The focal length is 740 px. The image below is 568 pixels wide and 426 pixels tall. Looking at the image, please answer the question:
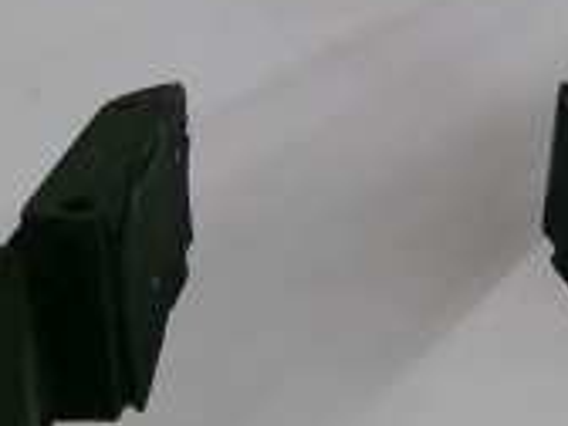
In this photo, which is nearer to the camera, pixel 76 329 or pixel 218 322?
pixel 76 329

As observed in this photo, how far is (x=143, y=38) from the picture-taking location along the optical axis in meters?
0.320

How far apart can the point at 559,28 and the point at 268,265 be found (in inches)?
9.03

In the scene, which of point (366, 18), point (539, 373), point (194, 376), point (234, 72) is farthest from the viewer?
point (366, 18)

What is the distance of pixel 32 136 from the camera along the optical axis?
277 mm

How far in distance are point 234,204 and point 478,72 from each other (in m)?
0.148

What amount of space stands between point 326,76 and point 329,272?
0.339 feet

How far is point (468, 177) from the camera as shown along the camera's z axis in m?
0.305

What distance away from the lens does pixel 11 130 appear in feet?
0.910

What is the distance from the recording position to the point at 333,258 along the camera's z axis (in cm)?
26.8

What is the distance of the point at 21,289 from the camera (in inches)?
2.90

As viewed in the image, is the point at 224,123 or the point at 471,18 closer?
the point at 224,123

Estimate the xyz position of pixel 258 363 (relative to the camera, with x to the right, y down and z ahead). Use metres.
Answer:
(-0.008, 0.047, 0.239)

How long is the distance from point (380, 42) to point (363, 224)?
11.2 centimetres

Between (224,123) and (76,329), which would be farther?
(224,123)

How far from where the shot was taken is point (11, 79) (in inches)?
11.51

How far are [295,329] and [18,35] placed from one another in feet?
0.563

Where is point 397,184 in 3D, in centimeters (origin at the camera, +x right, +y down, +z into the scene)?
(4.6, -1.2, 29.5)

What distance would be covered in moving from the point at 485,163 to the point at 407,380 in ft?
0.362

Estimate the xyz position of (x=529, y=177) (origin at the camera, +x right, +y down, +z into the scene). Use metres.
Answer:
(0.106, -0.015, 0.311)

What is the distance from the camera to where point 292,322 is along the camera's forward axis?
9.84 inches

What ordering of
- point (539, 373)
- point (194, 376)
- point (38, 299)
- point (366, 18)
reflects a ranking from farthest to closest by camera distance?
point (366, 18) > point (539, 373) > point (194, 376) > point (38, 299)

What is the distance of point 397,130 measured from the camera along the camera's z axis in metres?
0.314
